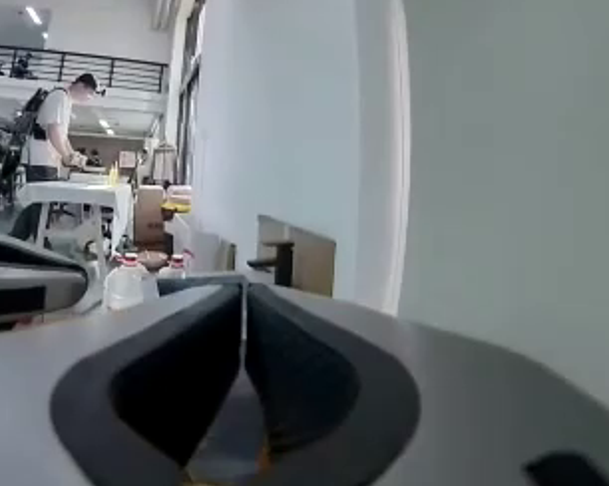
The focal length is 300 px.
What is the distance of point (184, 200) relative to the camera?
3.189 m

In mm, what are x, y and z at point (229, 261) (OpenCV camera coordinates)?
(-451, 128, 1873)

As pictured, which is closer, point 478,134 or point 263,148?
point 478,134

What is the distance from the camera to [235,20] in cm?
168.3

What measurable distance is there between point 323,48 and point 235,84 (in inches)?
40.14

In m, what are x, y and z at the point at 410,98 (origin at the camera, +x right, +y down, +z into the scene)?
(0.351, -0.426, 0.866)

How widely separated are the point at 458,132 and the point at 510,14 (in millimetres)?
332

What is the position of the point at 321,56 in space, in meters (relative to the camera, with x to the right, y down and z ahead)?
(0.082, -0.632, 0.917)

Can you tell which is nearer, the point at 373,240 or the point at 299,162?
the point at 373,240

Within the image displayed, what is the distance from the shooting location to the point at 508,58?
23.48 inches

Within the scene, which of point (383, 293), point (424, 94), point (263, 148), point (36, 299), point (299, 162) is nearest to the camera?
point (36, 299)

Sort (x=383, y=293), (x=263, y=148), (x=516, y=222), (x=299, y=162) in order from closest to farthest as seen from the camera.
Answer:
(x=516, y=222) < (x=383, y=293) < (x=299, y=162) < (x=263, y=148)

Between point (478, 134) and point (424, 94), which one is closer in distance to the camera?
point (478, 134)

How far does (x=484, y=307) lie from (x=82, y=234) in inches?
84.52

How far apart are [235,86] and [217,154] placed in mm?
559

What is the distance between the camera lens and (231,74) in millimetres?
1798

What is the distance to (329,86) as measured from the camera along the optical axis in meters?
0.904

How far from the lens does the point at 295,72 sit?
1.081m

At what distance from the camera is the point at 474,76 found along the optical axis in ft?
2.238

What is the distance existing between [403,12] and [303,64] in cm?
41.6

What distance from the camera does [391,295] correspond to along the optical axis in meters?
0.979

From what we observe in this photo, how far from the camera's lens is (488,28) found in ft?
2.002

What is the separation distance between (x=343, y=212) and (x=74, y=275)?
0.788 metres
